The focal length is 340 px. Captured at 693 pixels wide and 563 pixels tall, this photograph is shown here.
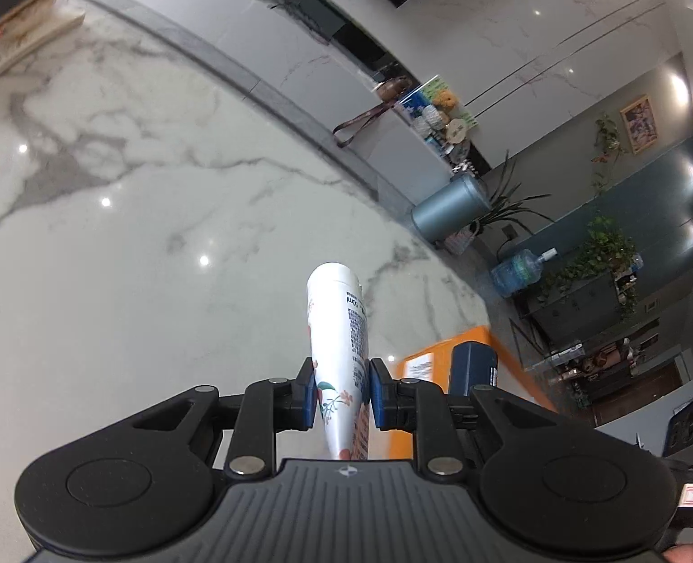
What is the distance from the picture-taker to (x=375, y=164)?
5.837ft

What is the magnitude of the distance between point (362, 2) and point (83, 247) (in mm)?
1774

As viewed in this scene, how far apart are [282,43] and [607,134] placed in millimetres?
2156

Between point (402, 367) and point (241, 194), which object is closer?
point (241, 194)

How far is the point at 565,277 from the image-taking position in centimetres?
251.3

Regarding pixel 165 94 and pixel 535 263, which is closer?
pixel 165 94

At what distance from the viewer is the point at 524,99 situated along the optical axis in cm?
160.5

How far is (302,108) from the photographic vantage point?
152.4 centimetres

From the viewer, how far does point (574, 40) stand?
1224 millimetres

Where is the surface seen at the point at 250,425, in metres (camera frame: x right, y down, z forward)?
(-0.023, 0.035, 0.074)

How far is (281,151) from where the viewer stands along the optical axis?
43.0cm

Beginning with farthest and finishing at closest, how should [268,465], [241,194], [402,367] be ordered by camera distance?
[402,367], [241,194], [268,465]

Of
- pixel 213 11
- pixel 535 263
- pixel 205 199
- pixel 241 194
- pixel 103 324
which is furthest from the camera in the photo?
pixel 535 263

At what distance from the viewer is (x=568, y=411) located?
10.232 feet

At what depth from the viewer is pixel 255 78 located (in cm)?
135.0

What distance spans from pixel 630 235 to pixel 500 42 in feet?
7.109

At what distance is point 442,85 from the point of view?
1.590 metres

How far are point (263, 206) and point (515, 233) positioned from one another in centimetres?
260.0

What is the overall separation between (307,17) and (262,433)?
1.915 meters

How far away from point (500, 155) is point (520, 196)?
0.377 meters

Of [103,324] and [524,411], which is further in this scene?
[103,324]

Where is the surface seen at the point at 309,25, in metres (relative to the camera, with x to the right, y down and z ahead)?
(-0.182, -1.277, 1.322)

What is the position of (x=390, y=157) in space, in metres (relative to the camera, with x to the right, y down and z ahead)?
(0.239, -0.674, 1.735)
